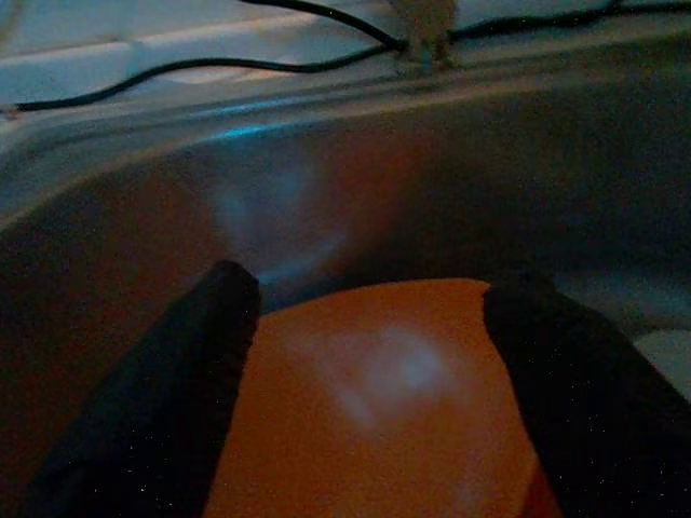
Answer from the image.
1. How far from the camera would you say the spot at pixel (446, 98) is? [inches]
9.9 inches.
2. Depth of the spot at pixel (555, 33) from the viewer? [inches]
11.8 inches.
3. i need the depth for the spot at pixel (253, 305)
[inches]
3.9 inches.
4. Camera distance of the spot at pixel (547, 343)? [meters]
0.076 meters.
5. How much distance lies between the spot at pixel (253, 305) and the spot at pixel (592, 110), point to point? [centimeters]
24.4 centimeters.
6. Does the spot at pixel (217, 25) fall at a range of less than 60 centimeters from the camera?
Yes.
